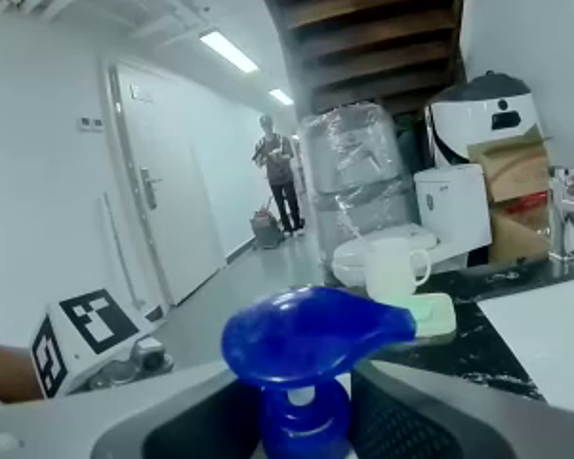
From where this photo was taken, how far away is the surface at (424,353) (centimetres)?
about 31.3 cm

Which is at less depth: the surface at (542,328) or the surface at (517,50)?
the surface at (542,328)

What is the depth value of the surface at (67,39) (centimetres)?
about 152.0 cm

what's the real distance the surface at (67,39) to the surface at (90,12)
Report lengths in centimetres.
about 37.7 cm

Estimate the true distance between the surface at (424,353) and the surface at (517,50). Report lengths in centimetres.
about 173.7 cm

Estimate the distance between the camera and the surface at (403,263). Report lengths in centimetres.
about 44.5 cm

